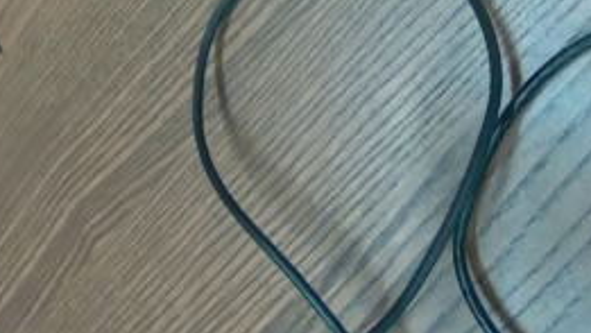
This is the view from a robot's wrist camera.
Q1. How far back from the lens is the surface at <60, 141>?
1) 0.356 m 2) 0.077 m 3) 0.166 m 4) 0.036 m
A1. 1

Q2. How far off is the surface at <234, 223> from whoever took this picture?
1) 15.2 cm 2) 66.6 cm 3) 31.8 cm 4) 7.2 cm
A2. 3

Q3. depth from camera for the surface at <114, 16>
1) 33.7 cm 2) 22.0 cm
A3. 1

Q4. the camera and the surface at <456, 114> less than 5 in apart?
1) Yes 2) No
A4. 2

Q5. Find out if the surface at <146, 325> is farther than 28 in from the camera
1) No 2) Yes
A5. 1

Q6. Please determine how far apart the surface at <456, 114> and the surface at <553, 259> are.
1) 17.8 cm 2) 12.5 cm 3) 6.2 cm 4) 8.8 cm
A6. 3

